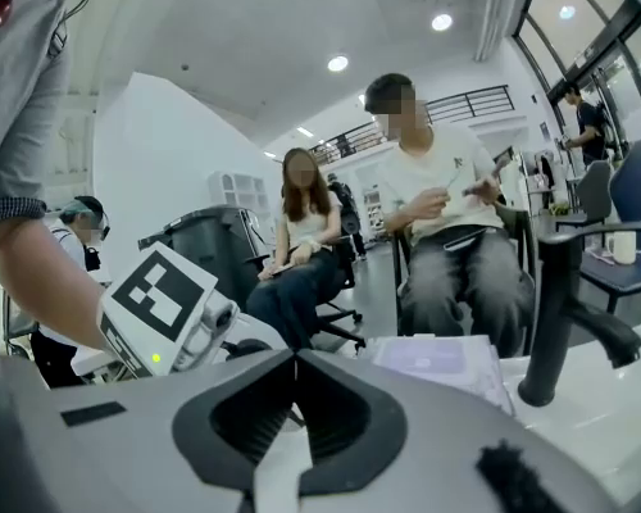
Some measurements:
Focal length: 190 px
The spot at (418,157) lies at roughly 691 mm from the camera.
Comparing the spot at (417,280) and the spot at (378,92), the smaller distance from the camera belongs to the spot at (417,280).
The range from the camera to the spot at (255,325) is 194 mm.
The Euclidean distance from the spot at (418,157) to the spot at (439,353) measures 763 mm.
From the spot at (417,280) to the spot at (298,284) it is 418 mm.
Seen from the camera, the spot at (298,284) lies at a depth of 725 mm.
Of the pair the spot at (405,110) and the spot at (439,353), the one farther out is the spot at (405,110).
